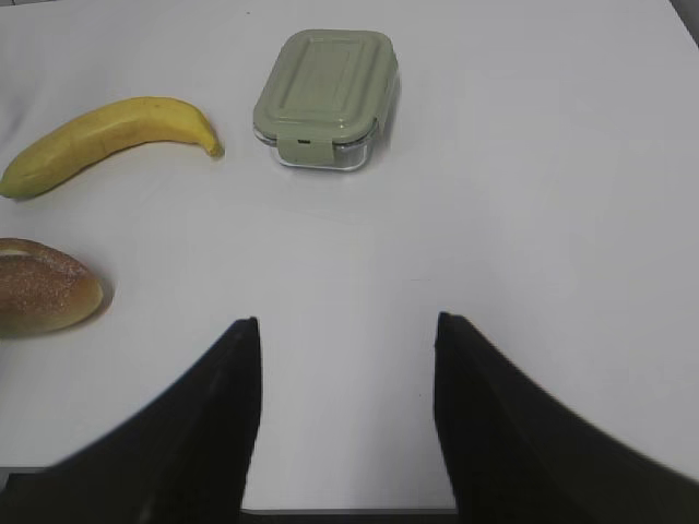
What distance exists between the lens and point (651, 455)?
0.31m

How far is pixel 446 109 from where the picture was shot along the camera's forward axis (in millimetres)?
499

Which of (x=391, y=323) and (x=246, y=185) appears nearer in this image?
(x=391, y=323)

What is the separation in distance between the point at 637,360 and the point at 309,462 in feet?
0.71

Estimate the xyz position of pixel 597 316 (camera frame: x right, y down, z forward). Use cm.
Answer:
(16.6, 5.0, 36.5)

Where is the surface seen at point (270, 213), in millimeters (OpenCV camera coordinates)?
(-69, -24, 448)

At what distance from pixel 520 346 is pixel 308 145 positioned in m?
0.22

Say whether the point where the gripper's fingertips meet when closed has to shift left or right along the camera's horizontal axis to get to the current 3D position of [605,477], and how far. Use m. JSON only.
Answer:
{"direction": "right", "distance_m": 0.031}

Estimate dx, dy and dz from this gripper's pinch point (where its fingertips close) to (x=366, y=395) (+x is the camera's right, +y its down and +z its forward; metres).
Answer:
(0.010, 0.075, 0.228)

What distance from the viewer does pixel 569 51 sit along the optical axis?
1.729 ft

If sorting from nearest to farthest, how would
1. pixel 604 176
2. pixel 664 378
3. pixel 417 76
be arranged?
1. pixel 664 378
2. pixel 604 176
3. pixel 417 76

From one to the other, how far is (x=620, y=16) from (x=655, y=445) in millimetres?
431

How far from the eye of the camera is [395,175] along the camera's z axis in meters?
0.46

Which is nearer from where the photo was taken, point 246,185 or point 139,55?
point 246,185

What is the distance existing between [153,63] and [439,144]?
1.096 ft

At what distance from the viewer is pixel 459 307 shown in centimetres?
37.9

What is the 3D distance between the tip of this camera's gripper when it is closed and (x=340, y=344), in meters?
0.26

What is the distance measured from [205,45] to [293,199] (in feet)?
0.85

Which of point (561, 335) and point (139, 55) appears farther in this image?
point (139, 55)

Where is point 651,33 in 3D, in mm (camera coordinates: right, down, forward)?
(294, -205, 530)

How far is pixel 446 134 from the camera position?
0.48 m

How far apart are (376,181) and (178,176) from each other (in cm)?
17.9

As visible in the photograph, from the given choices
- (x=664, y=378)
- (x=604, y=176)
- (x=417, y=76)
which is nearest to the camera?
(x=664, y=378)

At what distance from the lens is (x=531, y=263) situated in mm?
393

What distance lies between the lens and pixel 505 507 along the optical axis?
0.08 meters

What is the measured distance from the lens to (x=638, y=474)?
6.5 cm

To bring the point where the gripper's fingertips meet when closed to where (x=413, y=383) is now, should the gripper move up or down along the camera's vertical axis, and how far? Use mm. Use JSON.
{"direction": "down", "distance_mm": 67}
